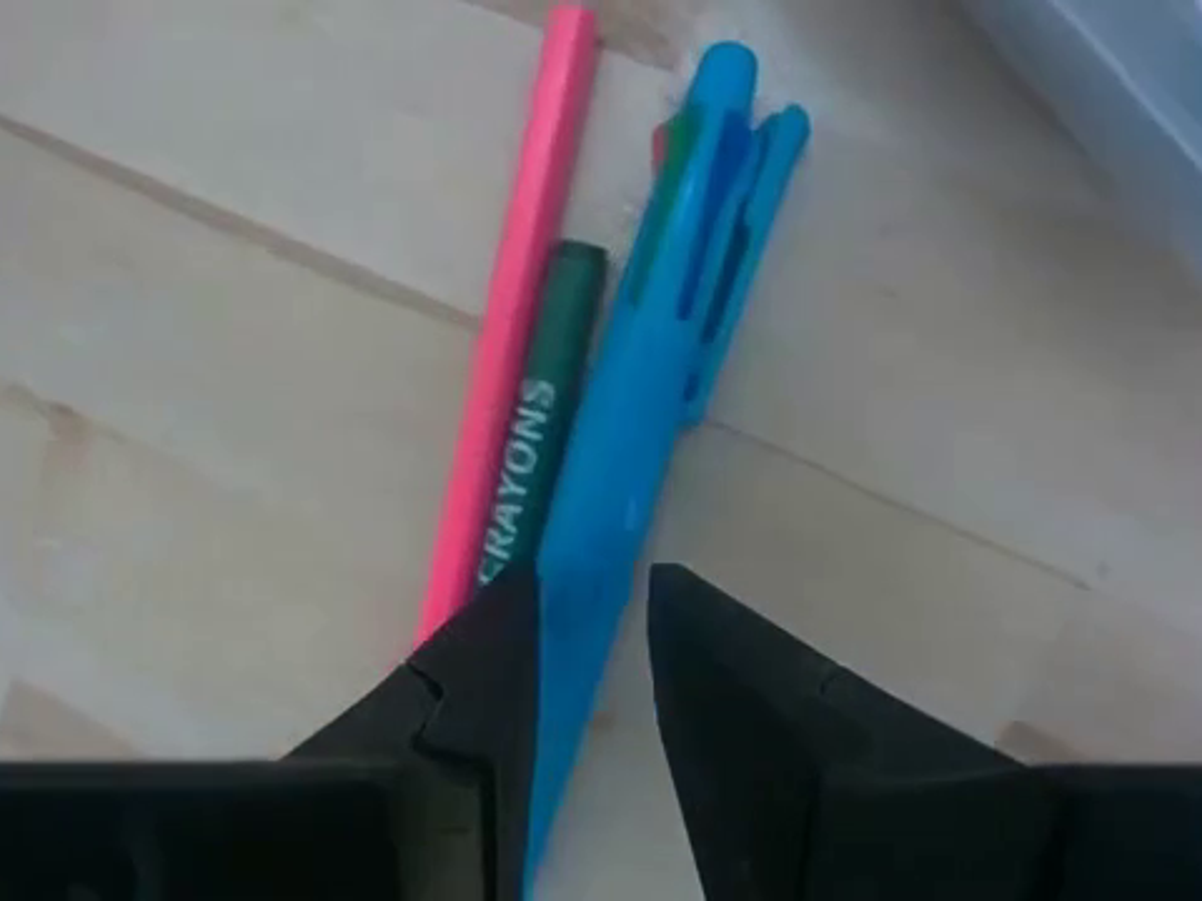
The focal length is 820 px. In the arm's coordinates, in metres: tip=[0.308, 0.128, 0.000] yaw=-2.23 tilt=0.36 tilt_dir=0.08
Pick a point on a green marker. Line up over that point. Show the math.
Green marker: pixel (577, 266)
Spot straight below the gripper: (601, 583)
Error right in the image ≈ -0.005 m
Error up in the image ≈ 0.044 m
Image right, in the arm's axes = (cos(yaw), sin(yaw)) = (cos(-2.23), sin(-2.23)) = (-0.612, -0.790)
Image up, in the arm's axes = (-sin(yaw), cos(yaw)) = (0.790, -0.612)
Move = error right × image right + error up × image up = -0.005 × (-0.612, -0.790) + 0.044 × (0.790, -0.612) = (0.038, -0.023) m
New position = tip + move = (0.308, 0.128) + (0.038, -0.023) = (0.346, 0.105) m
Distance to move = √(0.038² + (-0.023)²) = 0.044 m
Lined up to begin with (within 0.02 m)? 0.044 ≥ 0.02, so no
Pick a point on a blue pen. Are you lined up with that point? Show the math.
Blue pen: pixel (689, 276)
Spot straight below the gripper: (601, 583)
Error right in the image ≈ 0.011 m
Error up in the image ≈ 0.043 m
Image right, in the arm's axes = (cos(yaw), sin(yaw)) = (cos(-2.23), sin(-2.23)) = (-0.612, -0.790)
Image up, in the arm's axes = (-sin(yaw), cos(yaw)) = (0.790, -0.612)
Move = error right × image right + error up × image up = 0.011 × (-0.612, -0.790) + 0.043 × (0.790, -0.612) = (0.027, -0.035) m
New position = tip + move = (0.308, 0.128) + (0.027, -0.035) = (0.335, 0.093) m
Distance to move = √(0.027² + (-0.035)²) = 0.044 m
Lined up (within 0.02 m)? 0.044 ≥ 0.02, so no
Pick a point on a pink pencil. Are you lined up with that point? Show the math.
Pink pencil: pixel (567, 73)
Spot straight below the gripper: (601, 583)
Error right in the image ≈ -0.007 m
Error up in the image ≈ 0.072 m
Image right, in the arm's axes = (cos(yaw), sin(yaw)) = (cos(-2.23), sin(-2.23)) = (-0.612, -0.790)
Image up, in the arm's axes = (-sin(yaw), cos(yaw)) = (0.790, -0.612)
Move = error right × image right + error up × image up = -0.007 × (-0.612, -0.790) + 0.072 × (0.790, -0.612) = (0.061, -0.039) m
New position = tip + move = (0.308, 0.128) + (0.061, -0.039) = (0.369, 0.089) m
Distance to move = √(0.061² + (-0.039)²) = 0.072 m
Lined up (within 0.02 m)? 0.072 ≥ 0.02, so no
